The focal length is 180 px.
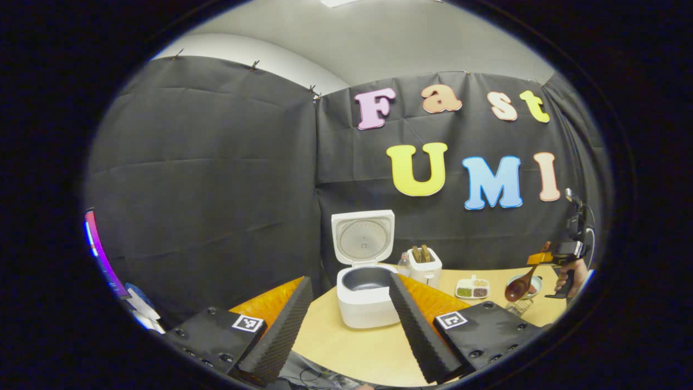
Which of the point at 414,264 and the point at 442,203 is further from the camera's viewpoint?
the point at 442,203

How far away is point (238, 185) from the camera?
2.482 feet

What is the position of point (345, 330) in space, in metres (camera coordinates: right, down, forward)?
(-0.005, 0.537, 0.443)

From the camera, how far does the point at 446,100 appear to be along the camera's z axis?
0.803 m

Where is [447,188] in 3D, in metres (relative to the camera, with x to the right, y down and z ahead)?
(0.554, -0.040, 0.860)

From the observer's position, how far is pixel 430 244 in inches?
35.86

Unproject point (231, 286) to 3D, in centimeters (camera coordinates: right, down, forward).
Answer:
(-57.2, 51.2, 62.2)

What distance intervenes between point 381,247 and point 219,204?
770mm

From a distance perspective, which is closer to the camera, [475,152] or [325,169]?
[475,152]

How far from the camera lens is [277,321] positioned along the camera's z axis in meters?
0.069

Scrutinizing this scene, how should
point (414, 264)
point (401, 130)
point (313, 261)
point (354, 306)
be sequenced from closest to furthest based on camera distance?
point (354, 306) < point (414, 264) < point (401, 130) < point (313, 261)

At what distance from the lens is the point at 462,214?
816mm

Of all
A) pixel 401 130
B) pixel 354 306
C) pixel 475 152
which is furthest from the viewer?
pixel 401 130

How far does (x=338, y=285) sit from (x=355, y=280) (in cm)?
13.3

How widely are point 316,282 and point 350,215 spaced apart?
778 mm

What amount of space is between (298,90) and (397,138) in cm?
89.4

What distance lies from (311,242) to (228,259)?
0.575 metres

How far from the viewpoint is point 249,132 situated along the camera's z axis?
812 mm

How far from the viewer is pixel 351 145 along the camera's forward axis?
1.152 metres

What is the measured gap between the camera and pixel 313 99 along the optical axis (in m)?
1.279

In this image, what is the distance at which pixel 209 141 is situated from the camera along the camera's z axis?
2.027ft

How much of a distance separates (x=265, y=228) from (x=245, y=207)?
17.4cm

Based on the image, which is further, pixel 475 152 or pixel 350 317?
pixel 475 152
